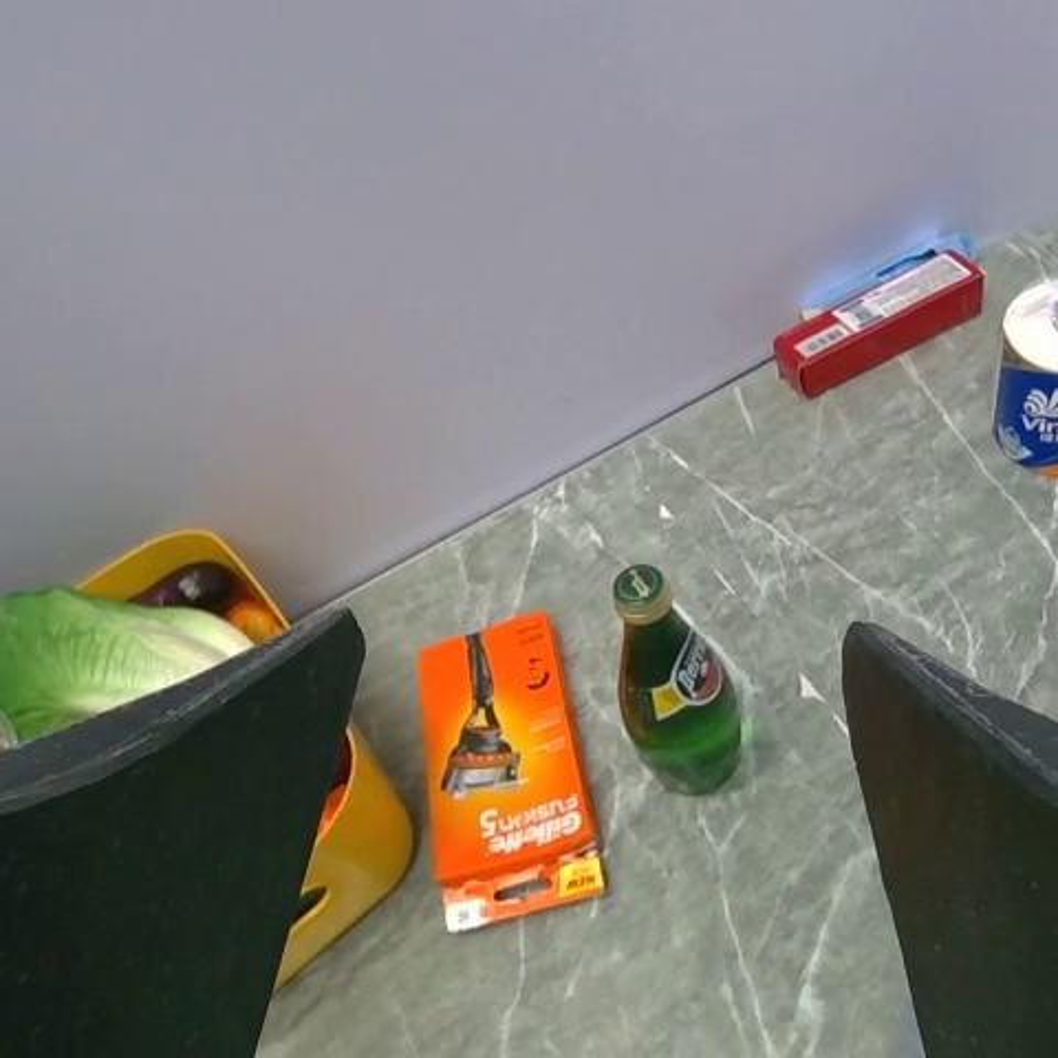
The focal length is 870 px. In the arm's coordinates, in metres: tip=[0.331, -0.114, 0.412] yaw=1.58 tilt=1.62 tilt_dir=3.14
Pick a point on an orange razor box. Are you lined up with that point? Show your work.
Orange razor box: pixel (514, 832)
Spot straight below the gripper: below the image
Gap right in the image: about -0.152 m
Gap up in the image: about 0.133 m
Image right, in the arm's axes = (cos(yaw), sin(yaw)) = (cos(1.58), sin(1.58)) = (-0.009, 1.000)
Image up, in the arm's axes = (-sin(yaw), cos(yaw)) = (-1.000, -0.009)
Move = gap right * image right + gap up * image up = -0.152 * (-0.009, 1.000) + 0.133 * (-1.000, -0.009) = (-0.132, -0.153) m
Target = tip + move = (0.331, -0.114) + (-0.132, -0.153) = (0.199, -0.267) m
Length of the move = sqrt((-0.132)^2 + (-0.153)^2) = 0.202 m
Lined up (within 0.02 m)? 0.202 >= 0.02, so no
